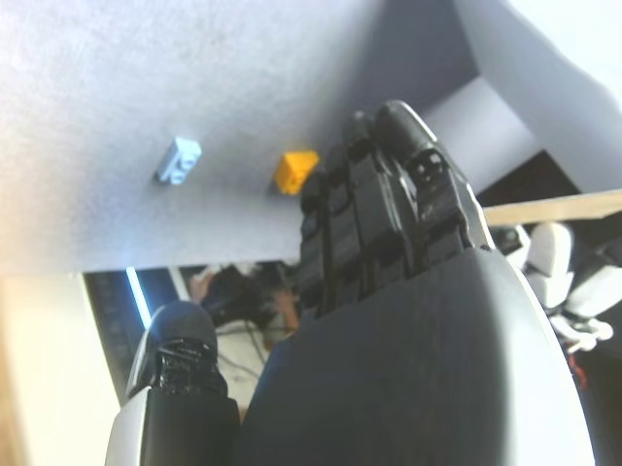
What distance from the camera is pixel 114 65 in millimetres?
148

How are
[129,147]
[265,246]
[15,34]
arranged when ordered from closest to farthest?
1. [15,34]
2. [129,147]
3. [265,246]

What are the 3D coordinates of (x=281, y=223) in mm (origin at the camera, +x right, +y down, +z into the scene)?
(-61, -29, 381)

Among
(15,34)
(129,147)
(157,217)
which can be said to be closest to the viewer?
(15,34)

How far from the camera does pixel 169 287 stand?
1.860 feet

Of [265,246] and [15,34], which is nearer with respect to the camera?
[15,34]

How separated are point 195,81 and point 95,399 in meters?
0.444

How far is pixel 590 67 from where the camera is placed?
11.7 cm

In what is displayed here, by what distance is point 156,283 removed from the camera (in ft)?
1.810

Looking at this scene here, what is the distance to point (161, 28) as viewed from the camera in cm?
14.4

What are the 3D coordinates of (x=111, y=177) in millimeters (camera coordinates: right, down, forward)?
(-142, -46, 205)

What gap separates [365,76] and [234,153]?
0.111 meters

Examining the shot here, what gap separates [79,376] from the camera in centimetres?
41.4

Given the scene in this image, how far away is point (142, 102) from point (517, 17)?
186 mm

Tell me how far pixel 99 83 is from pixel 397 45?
17.9 cm

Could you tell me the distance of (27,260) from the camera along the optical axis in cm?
23.3

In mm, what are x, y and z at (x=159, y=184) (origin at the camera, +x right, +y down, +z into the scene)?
(-125, -46, 232)

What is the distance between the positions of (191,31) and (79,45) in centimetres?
4.8

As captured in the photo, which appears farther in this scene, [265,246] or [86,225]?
[265,246]

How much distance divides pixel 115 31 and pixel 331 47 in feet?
0.377

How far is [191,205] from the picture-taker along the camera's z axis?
0.888 ft

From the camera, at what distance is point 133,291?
51.4 centimetres

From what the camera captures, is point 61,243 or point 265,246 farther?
point 265,246
